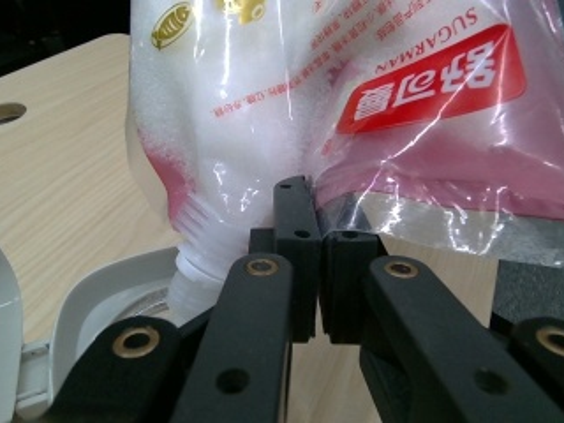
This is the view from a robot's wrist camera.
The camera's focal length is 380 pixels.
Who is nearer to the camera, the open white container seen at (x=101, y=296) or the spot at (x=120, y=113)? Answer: the open white container seen at (x=101, y=296)
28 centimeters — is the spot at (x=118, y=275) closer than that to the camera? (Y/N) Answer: Y
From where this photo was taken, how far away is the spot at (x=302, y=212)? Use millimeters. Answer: 100 millimeters
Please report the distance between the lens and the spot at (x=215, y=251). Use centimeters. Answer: 13.8 centimeters
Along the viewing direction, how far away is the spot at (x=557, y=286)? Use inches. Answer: 39.9 inches
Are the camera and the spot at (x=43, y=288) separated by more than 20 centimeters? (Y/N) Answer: Y
